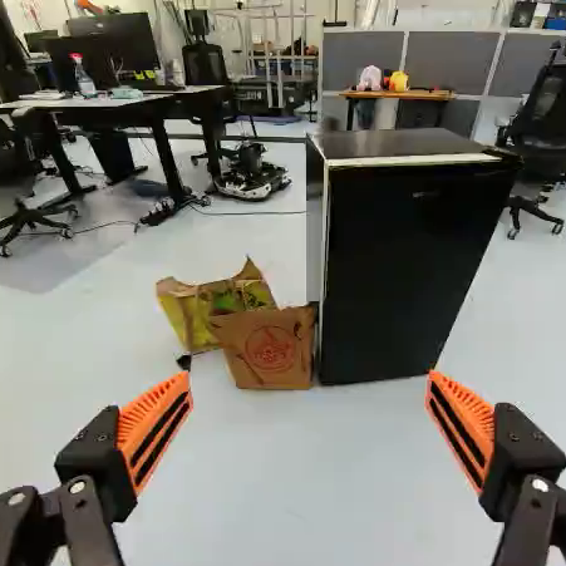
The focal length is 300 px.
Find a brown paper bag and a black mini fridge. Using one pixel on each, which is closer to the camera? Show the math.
Brown paper bag: pixel (266, 344), depth ≈ 106.1 cm
Black mini fridge: pixel (407, 203), depth ≈ 70.3 cm
Depths: 70.3 < 106.1
Answer: black mini fridge
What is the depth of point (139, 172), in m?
3.178
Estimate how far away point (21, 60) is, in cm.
328.5
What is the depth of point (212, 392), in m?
1.109
